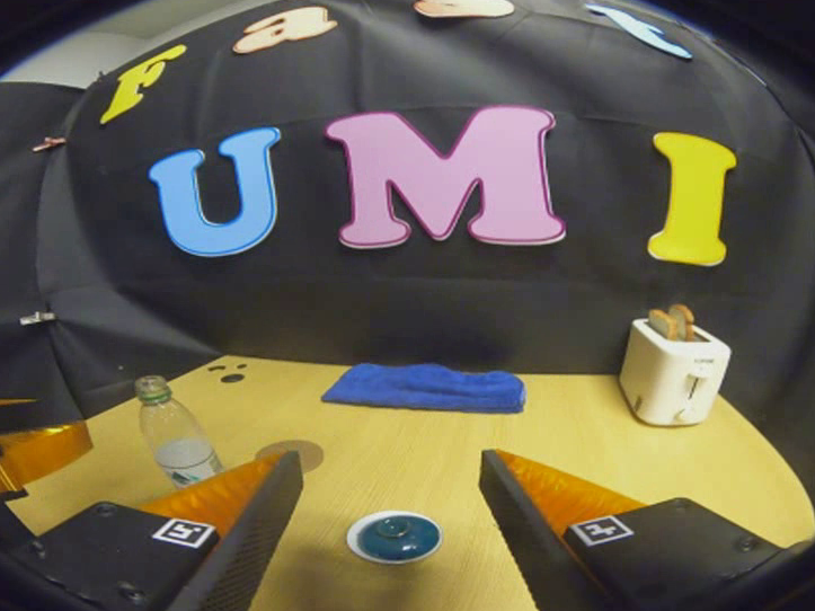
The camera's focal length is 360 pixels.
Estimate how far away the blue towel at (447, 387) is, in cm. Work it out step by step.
True size ≈ 34.0 cm
Edge pixels: (337, 381), (525, 392)
Size in the image = sqrt((525 - 337)^2 + (392 - 381)^2) = 188 px
Depth = focal length * true size / size in the image = 360 * 34.0 / 188 = 65.1 cm
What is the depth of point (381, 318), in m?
0.670
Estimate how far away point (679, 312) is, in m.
0.451
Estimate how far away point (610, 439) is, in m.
0.434
